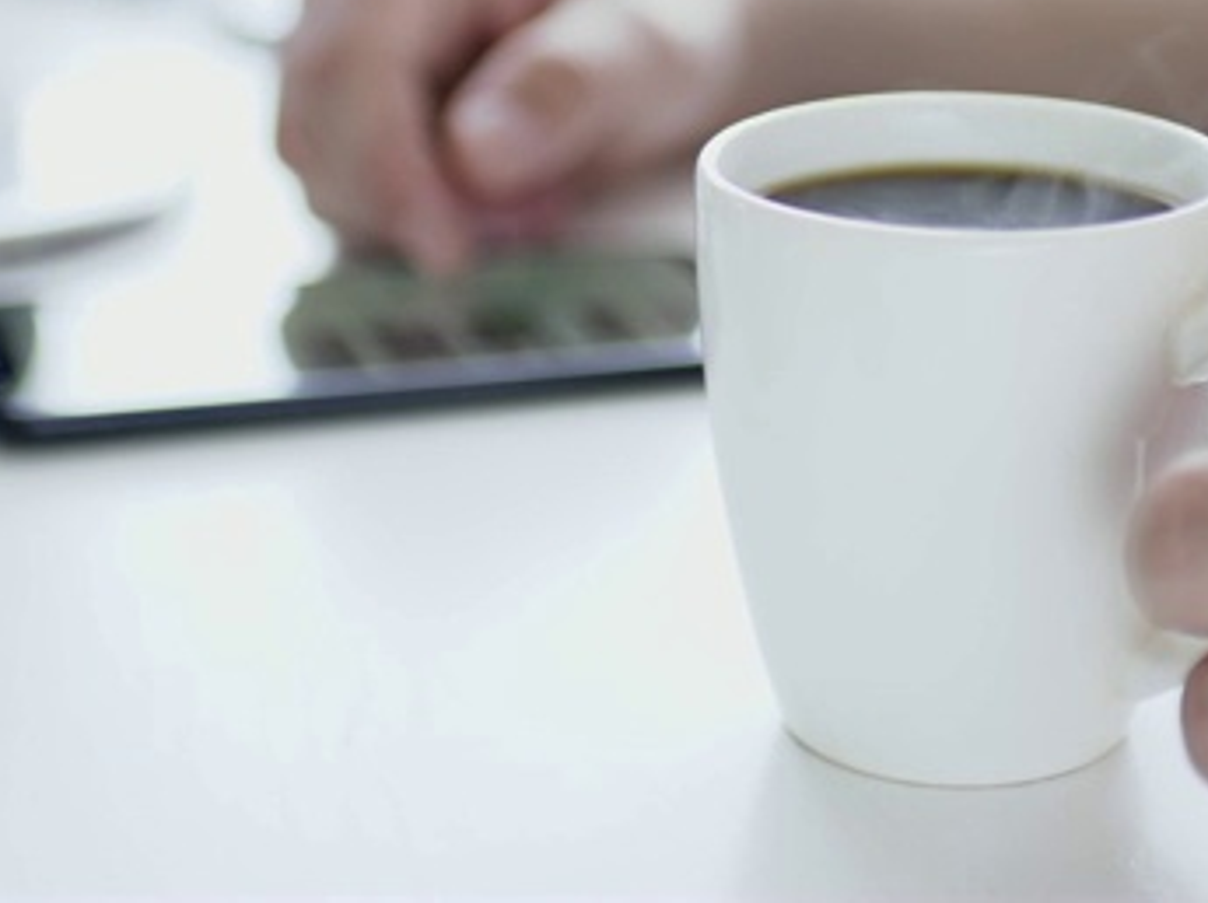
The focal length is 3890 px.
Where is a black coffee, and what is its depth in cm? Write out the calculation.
Position in the image: (968, 197)
Edge pixels: (768, 190), (1171, 204)
Size in pixels = √((1171 - 768)² + (204 - 190)²) = 403 px
Actual size ≈ 6.5 cm
Distance = focal length · actual size / size in pixels = 3890 · 6.5 / 403 = 62.7 cm
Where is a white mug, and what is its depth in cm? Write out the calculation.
Position in the image: (957, 425)
Edge pixels: (936, 782), (978, 96)
Size in pixels = √((978 - 936)² + (782 - 96)²) = 687 px
Actual size ≈ 10.4 cm
Distance = focal length · actual size / size in pixels = 3890 · 10.4 / 687 = 58.9 cm
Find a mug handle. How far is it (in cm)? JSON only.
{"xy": [1199, 369], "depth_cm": 58.1}
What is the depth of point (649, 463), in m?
0.74
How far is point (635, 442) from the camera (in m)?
0.75
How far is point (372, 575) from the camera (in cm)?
69.1
